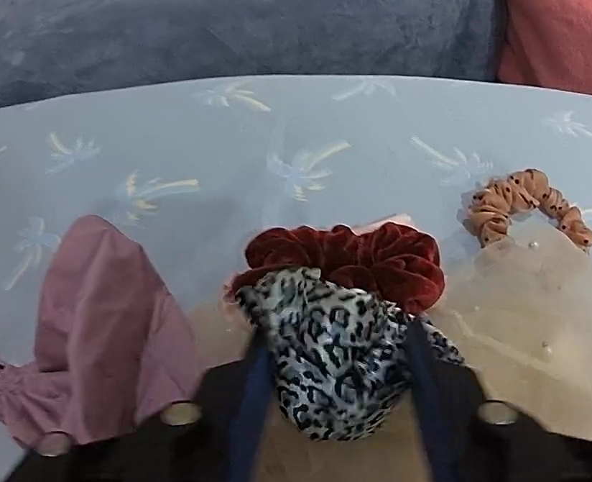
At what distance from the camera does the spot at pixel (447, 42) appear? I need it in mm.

530 mm.

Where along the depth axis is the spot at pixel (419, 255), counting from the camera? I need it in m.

0.174 m.

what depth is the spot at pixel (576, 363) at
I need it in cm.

13.1 cm.

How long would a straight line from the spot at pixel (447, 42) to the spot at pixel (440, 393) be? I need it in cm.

56.4 cm.

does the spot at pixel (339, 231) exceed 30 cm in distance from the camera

Nope.

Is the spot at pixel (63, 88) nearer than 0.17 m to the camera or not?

Nope.

